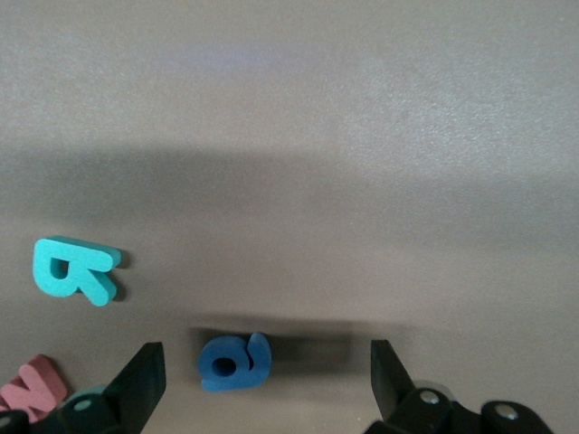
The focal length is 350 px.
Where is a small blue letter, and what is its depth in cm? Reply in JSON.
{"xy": [236, 363], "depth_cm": 15.7}
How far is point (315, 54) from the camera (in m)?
0.140
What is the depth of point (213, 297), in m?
0.160
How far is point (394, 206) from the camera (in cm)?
15.0
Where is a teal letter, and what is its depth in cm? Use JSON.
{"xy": [77, 269], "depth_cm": 15.1}
